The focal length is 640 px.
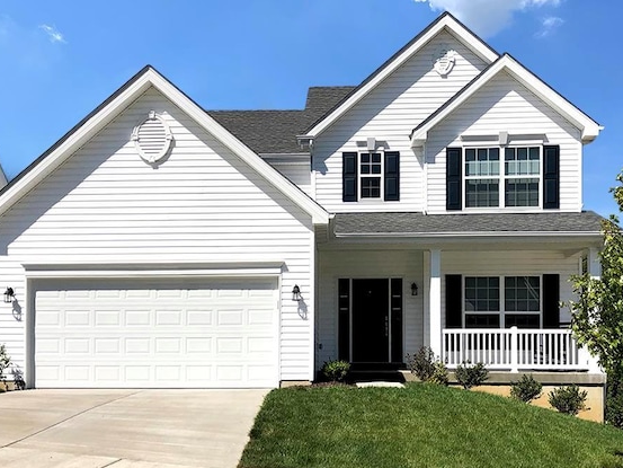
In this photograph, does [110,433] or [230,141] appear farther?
[230,141]

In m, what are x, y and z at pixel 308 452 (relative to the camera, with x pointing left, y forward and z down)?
(0.04, 8.21, 2.79)

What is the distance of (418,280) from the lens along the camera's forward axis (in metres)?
16.5

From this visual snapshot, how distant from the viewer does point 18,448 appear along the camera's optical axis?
8185 millimetres

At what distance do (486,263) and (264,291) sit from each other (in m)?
6.14

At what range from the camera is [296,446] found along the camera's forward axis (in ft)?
27.7

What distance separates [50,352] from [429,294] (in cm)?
871

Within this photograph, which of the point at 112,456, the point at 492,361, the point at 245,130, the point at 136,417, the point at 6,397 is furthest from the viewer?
the point at 245,130

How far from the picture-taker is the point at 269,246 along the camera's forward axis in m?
13.3

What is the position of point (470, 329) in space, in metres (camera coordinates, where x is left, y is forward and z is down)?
(-3.57, 14.51, 2.15)

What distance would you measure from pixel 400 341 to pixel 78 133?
9141 mm

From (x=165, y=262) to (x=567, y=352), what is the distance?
29.5 feet

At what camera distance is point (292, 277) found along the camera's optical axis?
13.3 metres

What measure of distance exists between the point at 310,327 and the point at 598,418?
6.63 metres

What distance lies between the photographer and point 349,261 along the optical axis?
16.6 m

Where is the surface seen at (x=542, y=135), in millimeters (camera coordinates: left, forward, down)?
(-5763, 16106, -2446)

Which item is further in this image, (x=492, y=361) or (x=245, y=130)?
(x=245, y=130)

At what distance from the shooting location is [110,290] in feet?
44.3

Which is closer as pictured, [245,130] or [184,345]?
[184,345]

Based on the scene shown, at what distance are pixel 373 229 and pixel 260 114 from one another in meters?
7.61

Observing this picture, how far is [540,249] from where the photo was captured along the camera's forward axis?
610 inches

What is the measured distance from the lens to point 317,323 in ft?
51.8

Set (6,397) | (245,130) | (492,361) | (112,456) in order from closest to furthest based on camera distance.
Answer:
(112,456) < (6,397) < (492,361) < (245,130)
